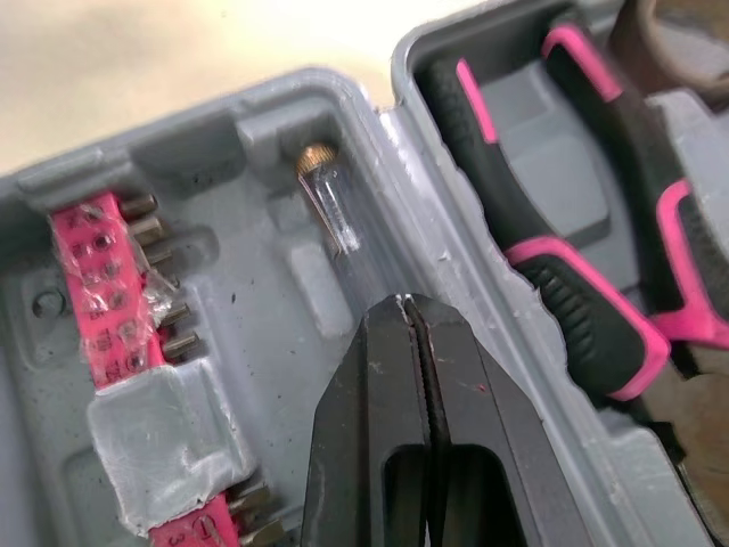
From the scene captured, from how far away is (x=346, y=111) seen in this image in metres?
0.114

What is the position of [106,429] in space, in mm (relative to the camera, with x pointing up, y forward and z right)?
(-34, 97, -57)

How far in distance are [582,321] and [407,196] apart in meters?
0.051

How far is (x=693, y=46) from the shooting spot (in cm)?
12.9

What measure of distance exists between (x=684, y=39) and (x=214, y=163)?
0.140m

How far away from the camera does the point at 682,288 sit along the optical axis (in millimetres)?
107

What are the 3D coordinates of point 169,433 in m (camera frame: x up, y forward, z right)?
(-0.036, 0.100, -0.044)

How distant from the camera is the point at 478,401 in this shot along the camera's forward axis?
0.206ft

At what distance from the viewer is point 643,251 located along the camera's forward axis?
0.116 meters

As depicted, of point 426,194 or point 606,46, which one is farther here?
point 606,46

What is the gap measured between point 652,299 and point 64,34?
0.188 m

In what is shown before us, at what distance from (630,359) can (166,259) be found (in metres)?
0.115

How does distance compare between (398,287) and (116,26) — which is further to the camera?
(116,26)

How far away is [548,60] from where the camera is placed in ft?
0.429

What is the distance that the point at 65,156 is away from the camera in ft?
0.354

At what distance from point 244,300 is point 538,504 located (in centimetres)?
8.5

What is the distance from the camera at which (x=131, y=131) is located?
110mm

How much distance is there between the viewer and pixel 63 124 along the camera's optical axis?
0.429ft

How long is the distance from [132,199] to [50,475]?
0.070 m

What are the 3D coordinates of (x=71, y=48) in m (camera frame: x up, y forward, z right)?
(0.070, 0.137, -0.091)
